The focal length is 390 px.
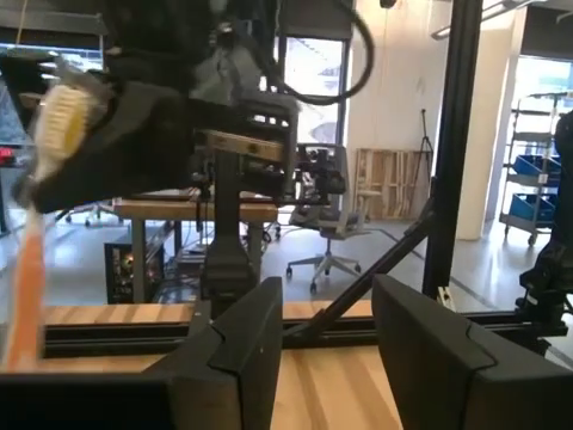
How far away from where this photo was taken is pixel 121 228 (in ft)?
14.368

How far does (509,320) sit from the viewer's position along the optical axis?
0.725 m

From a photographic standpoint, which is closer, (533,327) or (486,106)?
(533,327)

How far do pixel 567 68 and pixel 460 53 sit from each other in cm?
504.3

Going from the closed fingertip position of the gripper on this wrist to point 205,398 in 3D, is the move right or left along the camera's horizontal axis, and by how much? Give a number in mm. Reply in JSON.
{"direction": "left", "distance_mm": 21}

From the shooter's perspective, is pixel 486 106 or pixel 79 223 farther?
pixel 79 223

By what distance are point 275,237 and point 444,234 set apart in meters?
3.352

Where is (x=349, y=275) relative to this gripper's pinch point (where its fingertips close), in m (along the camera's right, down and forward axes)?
(0.489, 0.460, 2.960)

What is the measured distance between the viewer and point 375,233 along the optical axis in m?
4.313

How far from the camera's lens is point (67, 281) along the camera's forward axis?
2929 millimetres

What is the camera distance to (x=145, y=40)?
215mm

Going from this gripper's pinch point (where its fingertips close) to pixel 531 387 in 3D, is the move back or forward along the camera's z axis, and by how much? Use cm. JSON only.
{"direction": "back", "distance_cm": 6.3}

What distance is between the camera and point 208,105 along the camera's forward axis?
21.0 cm

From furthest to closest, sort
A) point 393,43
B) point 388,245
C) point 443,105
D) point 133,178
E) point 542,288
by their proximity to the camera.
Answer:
point 393,43, point 388,245, point 542,288, point 443,105, point 133,178

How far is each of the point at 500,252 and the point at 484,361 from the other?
4423 millimetres

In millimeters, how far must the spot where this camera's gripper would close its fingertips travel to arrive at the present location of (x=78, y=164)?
132

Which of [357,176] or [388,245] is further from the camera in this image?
[357,176]

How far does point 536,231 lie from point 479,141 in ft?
3.549

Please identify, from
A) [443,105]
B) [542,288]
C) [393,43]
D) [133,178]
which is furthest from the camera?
[393,43]

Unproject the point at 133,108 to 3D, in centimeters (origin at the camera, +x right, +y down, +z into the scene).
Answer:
(-7.6, -5.3, 19.4)

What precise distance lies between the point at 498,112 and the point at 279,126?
14.916 ft

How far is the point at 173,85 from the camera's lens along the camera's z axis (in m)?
0.217

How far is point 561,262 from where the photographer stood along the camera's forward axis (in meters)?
0.666

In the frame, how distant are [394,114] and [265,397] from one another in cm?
470.0

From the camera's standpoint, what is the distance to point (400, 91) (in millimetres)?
4403

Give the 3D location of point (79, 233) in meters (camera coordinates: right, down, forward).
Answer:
(-2.220, 0.199, 4.180)

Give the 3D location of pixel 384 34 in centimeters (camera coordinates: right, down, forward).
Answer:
(109.8, -201.2, 426.9)
